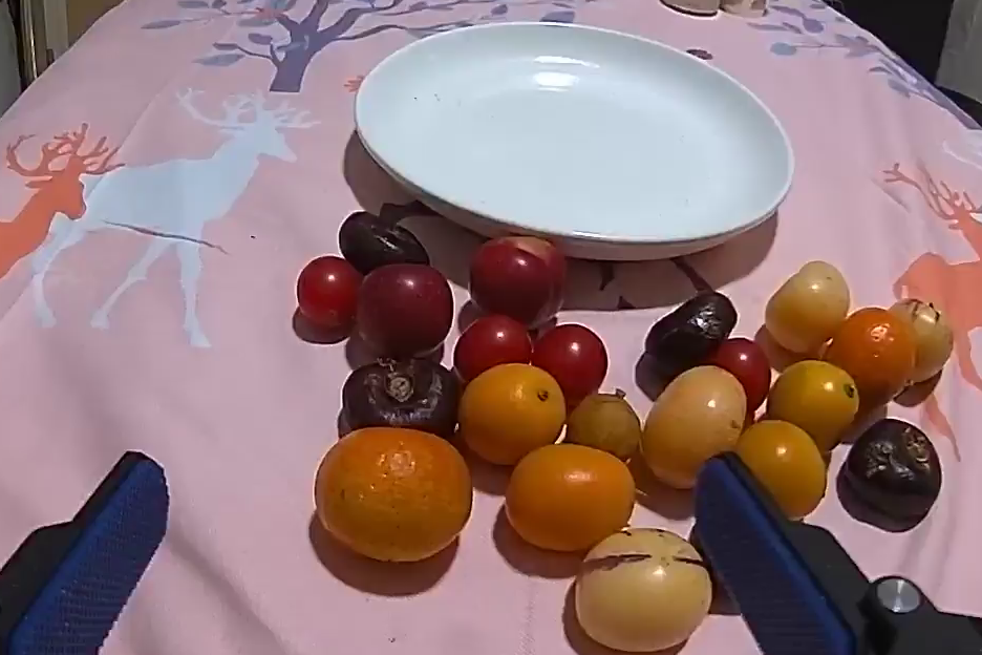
Q: how wide the large orange at <395, 490> is? Report lengths in centimeters. Answer in a sentence.
A: I'd put it at 4.6 centimetres.
Q: Of the large orange at <395, 490> and the white oval plate, which sits deeper in the scene? Answer in a sentence.
A: The white oval plate lies farther out.
